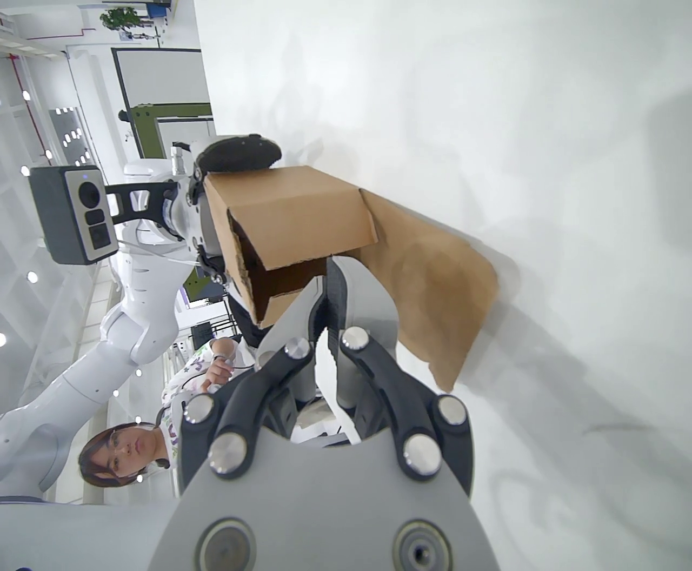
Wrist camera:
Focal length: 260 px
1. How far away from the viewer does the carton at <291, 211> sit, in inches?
~5.5 inches
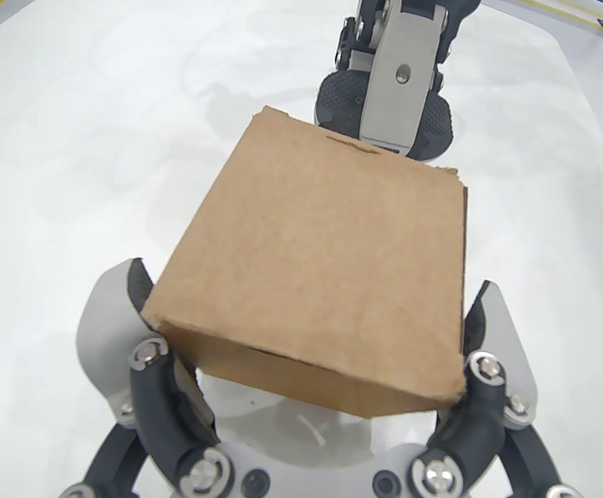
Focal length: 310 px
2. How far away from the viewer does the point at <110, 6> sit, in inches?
~11.5 inches
